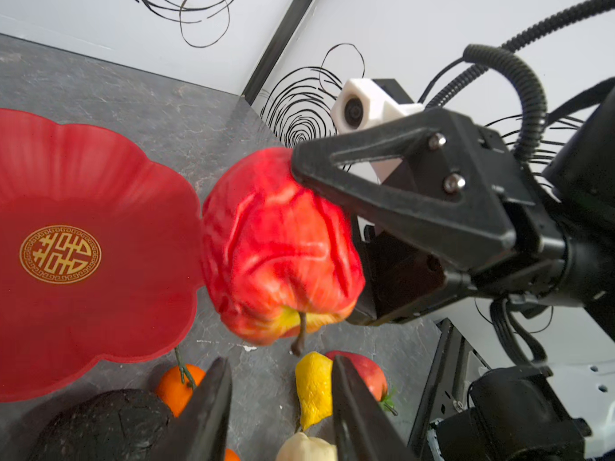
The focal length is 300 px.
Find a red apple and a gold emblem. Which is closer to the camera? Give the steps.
Red apple: pixel (281, 260), depth ≈ 10.0 cm
Gold emblem: pixel (59, 253), depth ≈ 26.7 cm
Depths: 10.0 < 26.7
Answer: red apple
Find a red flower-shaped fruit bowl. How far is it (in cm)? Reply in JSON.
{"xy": [29, 234], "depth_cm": 26.2}
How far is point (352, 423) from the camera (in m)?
0.067
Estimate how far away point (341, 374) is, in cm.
8.3
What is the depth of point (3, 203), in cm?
26.5
